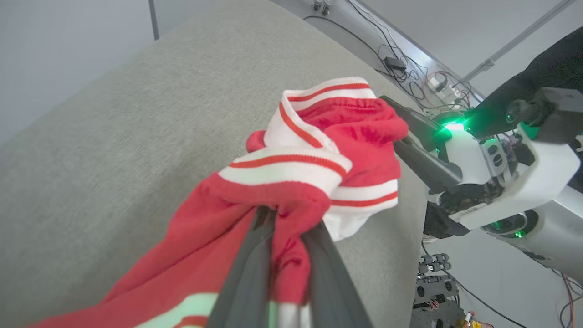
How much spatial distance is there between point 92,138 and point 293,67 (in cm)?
33.6

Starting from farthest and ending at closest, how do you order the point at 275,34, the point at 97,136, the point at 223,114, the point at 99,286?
the point at 275,34 > the point at 223,114 > the point at 97,136 > the point at 99,286

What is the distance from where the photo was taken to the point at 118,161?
23.3 cm

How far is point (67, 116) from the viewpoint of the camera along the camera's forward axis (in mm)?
240

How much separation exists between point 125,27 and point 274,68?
1.092 feet

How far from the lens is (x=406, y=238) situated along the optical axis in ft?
1.17

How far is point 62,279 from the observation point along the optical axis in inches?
6.76

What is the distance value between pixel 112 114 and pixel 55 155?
7.2cm

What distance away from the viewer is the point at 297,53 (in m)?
0.46

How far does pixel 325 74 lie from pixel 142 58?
0.32 metres

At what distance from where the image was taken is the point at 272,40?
0.45 metres

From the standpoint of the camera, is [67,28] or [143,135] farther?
[67,28]

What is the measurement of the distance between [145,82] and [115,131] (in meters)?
0.09

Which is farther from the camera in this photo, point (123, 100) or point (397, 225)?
point (397, 225)

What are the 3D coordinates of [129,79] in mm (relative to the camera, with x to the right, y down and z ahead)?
(-215, -126, 291)

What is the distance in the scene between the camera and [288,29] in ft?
1.62

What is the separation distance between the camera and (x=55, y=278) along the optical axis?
0.17 m

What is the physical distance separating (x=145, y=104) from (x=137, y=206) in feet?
0.46

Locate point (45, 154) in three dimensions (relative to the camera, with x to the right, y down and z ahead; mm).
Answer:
(-248, -20, 214)

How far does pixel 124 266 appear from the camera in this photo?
0.19 m

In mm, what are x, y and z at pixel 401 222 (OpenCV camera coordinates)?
(180, 78, 363)

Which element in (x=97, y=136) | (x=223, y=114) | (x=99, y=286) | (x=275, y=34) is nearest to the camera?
(x=99, y=286)

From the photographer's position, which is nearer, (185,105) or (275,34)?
(185,105)
